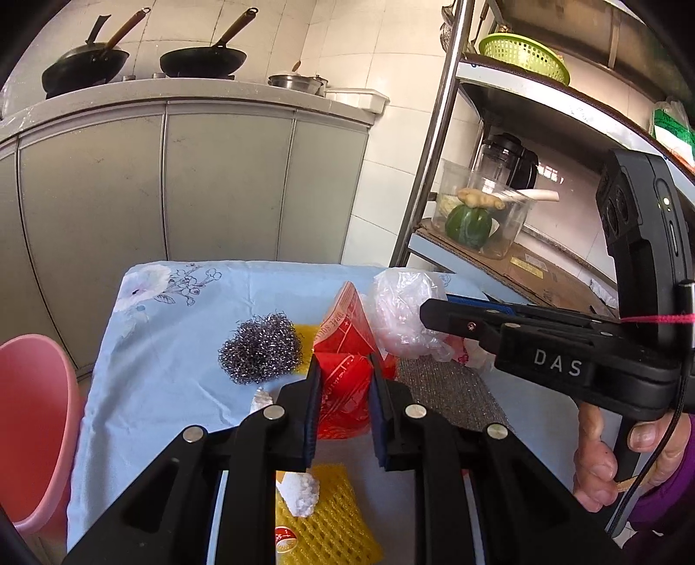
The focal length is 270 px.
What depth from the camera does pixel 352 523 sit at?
0.119 metres

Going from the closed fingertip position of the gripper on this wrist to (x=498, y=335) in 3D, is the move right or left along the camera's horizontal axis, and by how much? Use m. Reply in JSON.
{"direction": "right", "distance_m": 0.069}

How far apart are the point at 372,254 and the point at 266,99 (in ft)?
2.552

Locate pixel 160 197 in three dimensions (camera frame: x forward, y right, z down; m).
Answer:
(0.520, -0.463, -0.243)

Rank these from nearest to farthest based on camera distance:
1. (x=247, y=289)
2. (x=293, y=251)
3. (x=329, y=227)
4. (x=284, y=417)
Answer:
(x=284, y=417), (x=247, y=289), (x=293, y=251), (x=329, y=227)

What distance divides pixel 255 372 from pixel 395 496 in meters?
0.144

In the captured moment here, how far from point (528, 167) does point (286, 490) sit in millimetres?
759

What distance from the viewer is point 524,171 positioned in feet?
1.694

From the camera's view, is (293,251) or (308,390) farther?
(293,251)

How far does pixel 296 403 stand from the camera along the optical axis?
8.7 cm

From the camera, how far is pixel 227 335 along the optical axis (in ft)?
0.807

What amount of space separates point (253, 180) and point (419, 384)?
0.742 m

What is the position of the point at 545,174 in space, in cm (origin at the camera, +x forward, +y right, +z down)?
(59.3, 61.5, -36.8)

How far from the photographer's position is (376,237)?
44.22 inches

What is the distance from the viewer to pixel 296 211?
3.008ft

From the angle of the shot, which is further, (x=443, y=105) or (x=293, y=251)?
(x=293, y=251)

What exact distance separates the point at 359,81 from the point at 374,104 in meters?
0.216

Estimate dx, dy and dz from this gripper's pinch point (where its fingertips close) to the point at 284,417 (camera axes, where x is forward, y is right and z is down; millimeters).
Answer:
(-54, -19, 4)

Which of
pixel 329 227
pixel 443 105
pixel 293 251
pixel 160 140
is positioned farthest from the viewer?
pixel 329 227

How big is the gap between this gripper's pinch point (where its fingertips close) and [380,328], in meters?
0.051

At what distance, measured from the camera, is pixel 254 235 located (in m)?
0.828

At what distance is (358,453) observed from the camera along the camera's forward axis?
17.8 centimetres

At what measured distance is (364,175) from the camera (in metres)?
1.049

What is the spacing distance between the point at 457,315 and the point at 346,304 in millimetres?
63

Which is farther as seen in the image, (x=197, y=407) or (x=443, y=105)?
(x=443, y=105)

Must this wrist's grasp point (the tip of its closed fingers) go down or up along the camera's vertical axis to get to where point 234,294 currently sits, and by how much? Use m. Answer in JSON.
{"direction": "up", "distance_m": 0.035}

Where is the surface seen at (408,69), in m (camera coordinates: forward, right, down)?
(0.739, 0.240, -0.865)
